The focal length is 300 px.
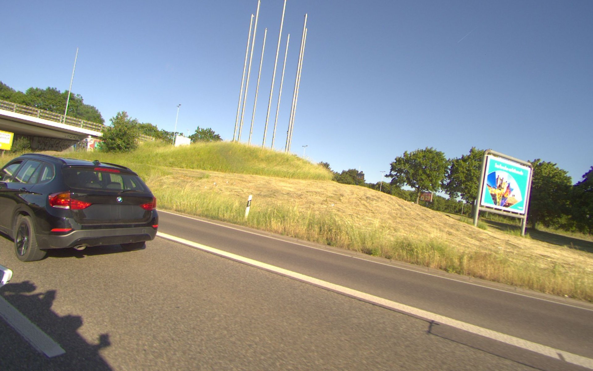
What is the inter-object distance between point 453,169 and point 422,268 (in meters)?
67.5

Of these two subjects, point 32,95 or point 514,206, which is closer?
point 514,206

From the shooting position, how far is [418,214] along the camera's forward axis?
23.7 meters

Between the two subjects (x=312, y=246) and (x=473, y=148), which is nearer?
(x=312, y=246)

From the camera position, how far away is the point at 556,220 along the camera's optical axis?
223 feet

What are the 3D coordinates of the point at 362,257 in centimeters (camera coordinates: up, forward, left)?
(-178, 892, -188)

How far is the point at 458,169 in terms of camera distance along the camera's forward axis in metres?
64.4

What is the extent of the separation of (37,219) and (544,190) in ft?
252

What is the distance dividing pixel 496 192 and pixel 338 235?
97.1 ft

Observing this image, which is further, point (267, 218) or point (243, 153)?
point (243, 153)

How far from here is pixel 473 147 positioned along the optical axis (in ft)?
215

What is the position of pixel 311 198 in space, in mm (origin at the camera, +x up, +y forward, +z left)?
(-280, 21002, -969)

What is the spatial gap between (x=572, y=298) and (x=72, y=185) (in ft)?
34.4

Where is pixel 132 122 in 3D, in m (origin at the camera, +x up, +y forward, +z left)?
(9.15, 40.47, 21.91)

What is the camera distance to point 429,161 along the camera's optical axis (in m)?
63.9

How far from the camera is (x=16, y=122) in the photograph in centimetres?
3819

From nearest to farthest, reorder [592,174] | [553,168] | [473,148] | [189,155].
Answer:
[189,155]
[592,174]
[553,168]
[473,148]

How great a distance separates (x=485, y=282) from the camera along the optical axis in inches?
308

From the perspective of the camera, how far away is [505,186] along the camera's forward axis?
32548 mm

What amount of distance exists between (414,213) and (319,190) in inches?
302

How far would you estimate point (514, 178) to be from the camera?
33.2 metres

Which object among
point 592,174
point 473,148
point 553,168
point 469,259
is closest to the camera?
point 469,259

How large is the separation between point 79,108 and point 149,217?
77.5 m
